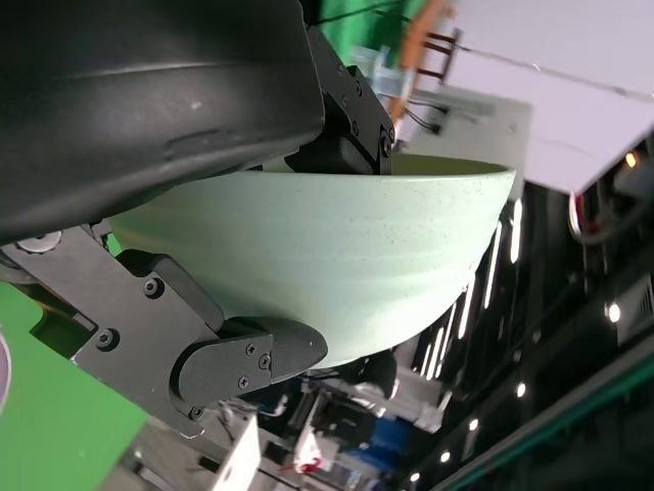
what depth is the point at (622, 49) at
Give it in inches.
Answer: 56.6 inches
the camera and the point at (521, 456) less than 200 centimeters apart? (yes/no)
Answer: no
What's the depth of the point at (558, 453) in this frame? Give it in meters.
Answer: 3.665 meters
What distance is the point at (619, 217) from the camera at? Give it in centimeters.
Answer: 394.4 centimeters
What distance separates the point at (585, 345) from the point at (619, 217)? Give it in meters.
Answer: 1.328 meters
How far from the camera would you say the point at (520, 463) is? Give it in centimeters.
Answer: 420.2 centimeters
